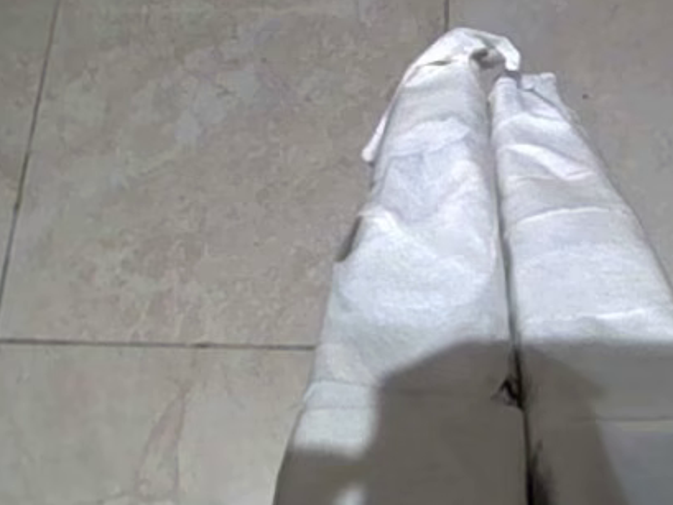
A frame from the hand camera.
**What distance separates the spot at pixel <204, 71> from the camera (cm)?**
About 92.0 centimeters.

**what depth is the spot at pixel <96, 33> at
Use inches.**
About 37.1 inches.

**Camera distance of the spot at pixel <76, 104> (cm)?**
About 92.4 centimeters.

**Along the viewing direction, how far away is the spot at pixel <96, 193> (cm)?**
About 89.6 centimeters.

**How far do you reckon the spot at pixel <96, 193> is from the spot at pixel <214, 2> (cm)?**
About 19.9 centimeters.

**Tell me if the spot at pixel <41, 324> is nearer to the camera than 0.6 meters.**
No.

